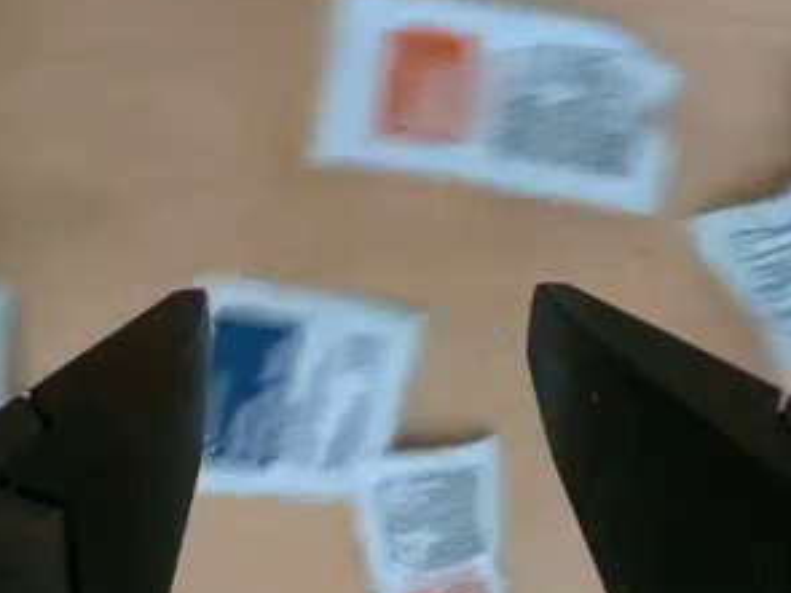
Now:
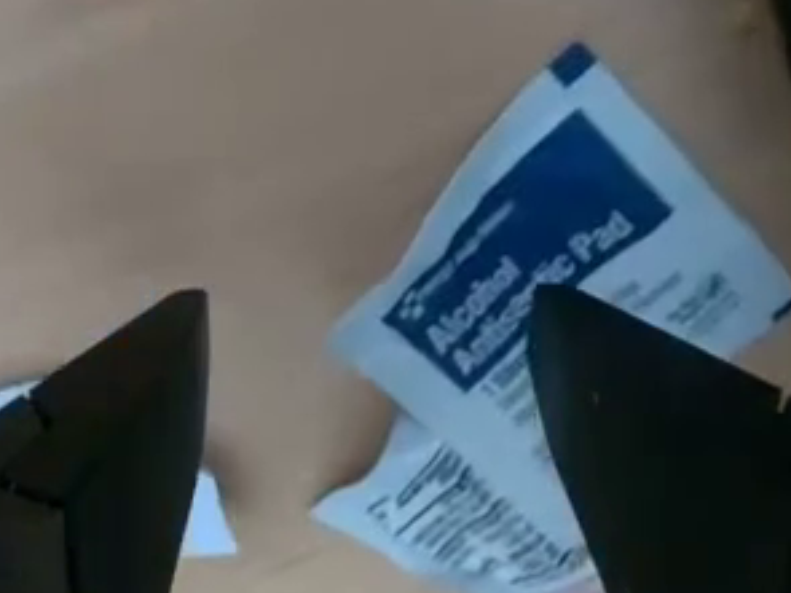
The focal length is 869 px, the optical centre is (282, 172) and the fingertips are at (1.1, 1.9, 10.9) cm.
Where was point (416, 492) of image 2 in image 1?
[786, 231]
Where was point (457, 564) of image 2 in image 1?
[770, 301]
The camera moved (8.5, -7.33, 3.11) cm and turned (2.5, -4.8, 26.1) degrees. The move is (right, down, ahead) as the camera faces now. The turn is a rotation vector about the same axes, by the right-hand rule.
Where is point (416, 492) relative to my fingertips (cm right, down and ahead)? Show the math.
In image 1: (786, 231)
Lens distortion: small
Corrected for the turn = (786, 231) rotated by (-2.5, 4.8, -26.1) degrees = (866, 15)
Disparity in y = 15 - 492 = -477 px
Pixels from centre = 15 - 172 = -157 px
Depth = (focal length * move down - pixels from centre * move ahead) / disparity = (869 * (-7.33) - (-157) * 3.11) / (-477) = (-6369.77 - (-488.27)) / (-477) = -5881.5 / (-477) = 12.3 cm
Right of the camera = (x - centre x) * depth / focal length = (416 - 282) * 12.3 / 869 = 1.9 cm
Down from the camera = (y - centre y) * depth / focal length = (492 - 172) * 12.3 / 869 = 4.5 cm
From the fingertips = (right, down, depth) - fingertips = (1.9, 4.5, 12.3) - (1.1, 1.9, 10.9) = (0.8, 2.6, 1.4) cm
Between the fingers? no
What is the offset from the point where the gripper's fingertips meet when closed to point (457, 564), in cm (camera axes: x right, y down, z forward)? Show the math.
In image 1: (770, 301)
Lens distortion: small
Corrected for the turn = (770, 301) rotated by (-2.5, 4.8, -26.1) degrees = (886, 88)
Disparity in y = 88 - 564 = -476 px
Pixels from centre = 88 - 172 = -84 px
Depth = (focal length * move down - pixels from centre * move ahead) / disparity = (869 * (-7.33) - (-84) * 3.11) / (-476) = (-6369.77 - (-261.24)) / (-476) = -6108.53 / (-476) = 12.8 cm
Right of the camera = (x - centre x) * depth / focal length = (457 - 282) * 12.8 / 869 = 2.6 cm
Down from the camera = (y - centre y) * depth / focal length = (564 - 172) * 12.8 / 869 = 5.8 cm
From the fingertips = (right, down, depth) - fingertips = (2.6, 5.8, 12.8) - (1.1, 1.9, 10.9) = (1.5, 3.9, 1.9) cm
Between the fingers? no
